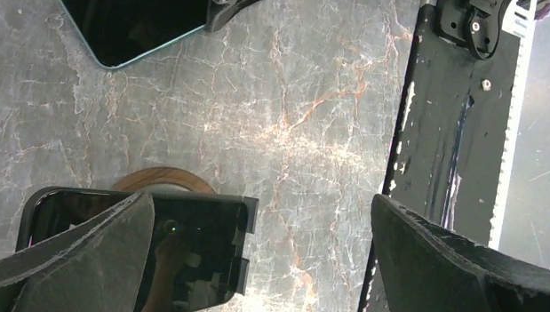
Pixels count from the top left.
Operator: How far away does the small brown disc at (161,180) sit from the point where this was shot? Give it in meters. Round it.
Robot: 0.27 metres.
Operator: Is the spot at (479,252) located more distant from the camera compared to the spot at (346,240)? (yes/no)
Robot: No.
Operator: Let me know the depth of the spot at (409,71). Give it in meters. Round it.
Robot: 0.35 metres.
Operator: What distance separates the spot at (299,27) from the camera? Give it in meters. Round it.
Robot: 0.32 metres.
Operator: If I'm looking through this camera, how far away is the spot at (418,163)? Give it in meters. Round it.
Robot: 0.34 metres.
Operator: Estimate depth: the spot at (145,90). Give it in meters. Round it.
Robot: 0.28 metres.
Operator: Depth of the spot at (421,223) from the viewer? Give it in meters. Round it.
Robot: 0.11 metres.
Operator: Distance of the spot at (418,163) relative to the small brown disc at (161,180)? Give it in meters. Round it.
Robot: 0.22 metres.
